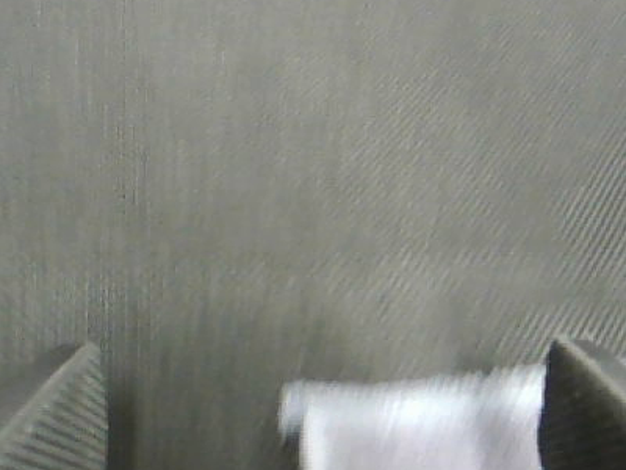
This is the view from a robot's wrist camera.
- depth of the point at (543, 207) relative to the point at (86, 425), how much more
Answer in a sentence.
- The point at (543, 207) is farther from the camera than the point at (86, 425) by 11.1 cm.
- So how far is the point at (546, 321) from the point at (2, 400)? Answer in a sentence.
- As the crow flies, the point at (546, 321) to the point at (2, 400) is 14.5 cm.
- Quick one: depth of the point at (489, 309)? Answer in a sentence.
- From where the picture was taken, the point at (489, 309) is about 20.3 cm away.
